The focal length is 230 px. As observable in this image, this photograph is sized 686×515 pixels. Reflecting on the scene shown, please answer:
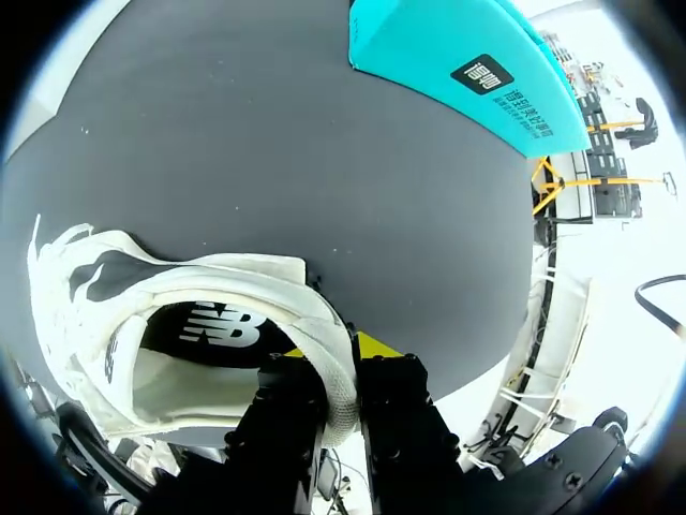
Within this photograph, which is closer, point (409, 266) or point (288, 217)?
point (288, 217)

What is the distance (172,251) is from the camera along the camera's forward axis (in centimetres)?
14.1

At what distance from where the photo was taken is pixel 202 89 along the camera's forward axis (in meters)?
0.13

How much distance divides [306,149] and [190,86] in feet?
0.44

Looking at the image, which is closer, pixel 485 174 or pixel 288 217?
pixel 288 217

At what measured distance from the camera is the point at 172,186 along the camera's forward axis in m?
0.14

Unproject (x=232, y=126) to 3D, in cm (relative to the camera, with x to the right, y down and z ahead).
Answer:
(-9.2, -10.4, 15.0)

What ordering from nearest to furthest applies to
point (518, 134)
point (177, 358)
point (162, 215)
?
point (177, 358) < point (162, 215) < point (518, 134)

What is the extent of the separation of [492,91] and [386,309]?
27.7 cm

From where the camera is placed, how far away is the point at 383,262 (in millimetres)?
206

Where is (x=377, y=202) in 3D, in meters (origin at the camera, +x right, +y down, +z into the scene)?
(0.031, -0.045, 0.200)

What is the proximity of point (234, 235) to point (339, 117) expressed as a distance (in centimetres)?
13.8

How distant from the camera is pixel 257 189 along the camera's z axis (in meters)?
0.16

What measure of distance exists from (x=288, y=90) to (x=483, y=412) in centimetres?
300.0

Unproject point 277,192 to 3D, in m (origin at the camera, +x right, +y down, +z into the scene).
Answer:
(-0.052, -0.047, 0.169)

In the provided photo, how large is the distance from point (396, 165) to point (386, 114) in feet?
0.19

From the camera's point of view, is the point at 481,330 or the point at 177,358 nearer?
the point at 177,358

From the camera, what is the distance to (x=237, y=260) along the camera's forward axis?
0.16 meters

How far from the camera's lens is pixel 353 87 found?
0.603 ft

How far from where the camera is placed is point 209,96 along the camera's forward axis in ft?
0.45

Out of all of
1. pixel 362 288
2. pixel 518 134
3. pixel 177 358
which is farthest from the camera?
pixel 518 134

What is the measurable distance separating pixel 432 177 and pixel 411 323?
157mm

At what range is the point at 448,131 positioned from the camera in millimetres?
229
